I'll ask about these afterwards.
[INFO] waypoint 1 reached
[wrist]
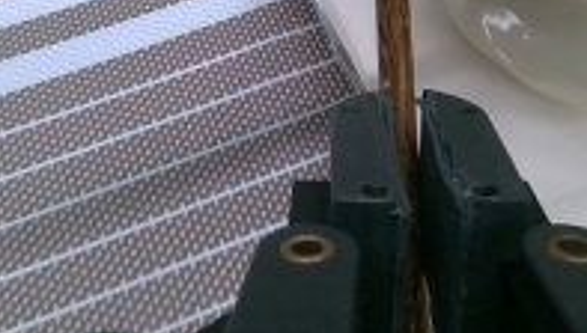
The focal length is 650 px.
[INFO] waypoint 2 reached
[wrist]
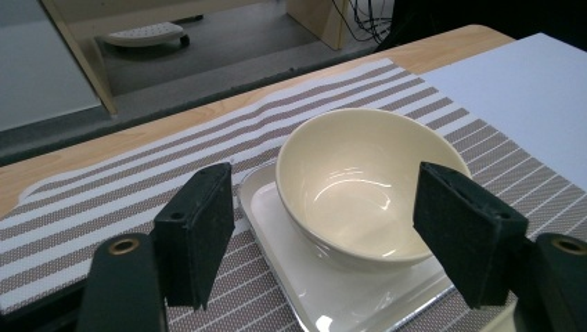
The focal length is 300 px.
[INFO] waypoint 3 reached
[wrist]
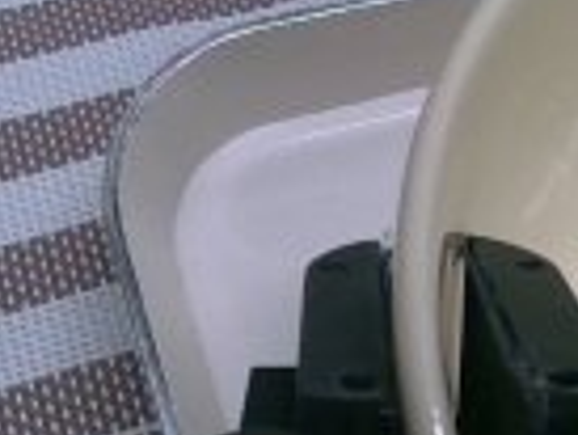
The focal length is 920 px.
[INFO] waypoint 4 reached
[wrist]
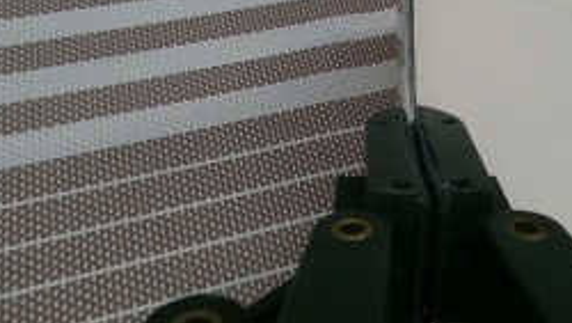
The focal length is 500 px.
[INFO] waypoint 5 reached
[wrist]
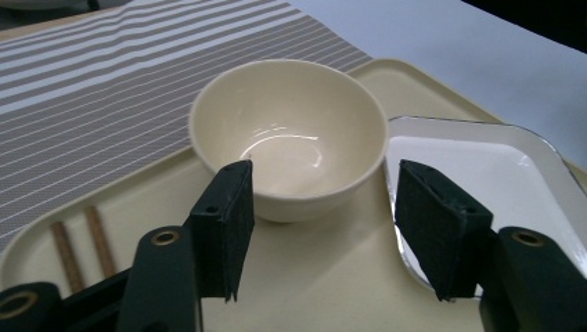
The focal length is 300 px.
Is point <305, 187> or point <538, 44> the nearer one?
point <305, 187>
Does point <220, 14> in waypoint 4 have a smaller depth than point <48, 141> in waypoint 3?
Nope.
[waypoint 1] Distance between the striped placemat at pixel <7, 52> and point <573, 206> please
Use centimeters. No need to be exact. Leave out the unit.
16
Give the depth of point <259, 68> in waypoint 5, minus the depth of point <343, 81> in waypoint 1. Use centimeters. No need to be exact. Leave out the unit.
5
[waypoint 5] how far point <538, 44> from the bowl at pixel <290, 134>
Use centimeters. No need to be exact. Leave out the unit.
40
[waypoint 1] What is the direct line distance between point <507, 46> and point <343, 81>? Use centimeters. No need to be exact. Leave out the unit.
5
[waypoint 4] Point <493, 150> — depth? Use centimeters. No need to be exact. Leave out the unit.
16
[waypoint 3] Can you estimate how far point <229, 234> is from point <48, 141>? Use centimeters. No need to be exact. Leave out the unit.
3
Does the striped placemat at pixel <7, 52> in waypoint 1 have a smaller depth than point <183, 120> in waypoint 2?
Yep.
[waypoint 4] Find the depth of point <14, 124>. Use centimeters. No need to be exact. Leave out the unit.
17
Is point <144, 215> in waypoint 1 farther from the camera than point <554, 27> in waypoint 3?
Yep.
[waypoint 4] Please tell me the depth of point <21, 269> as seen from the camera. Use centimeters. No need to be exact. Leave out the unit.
15
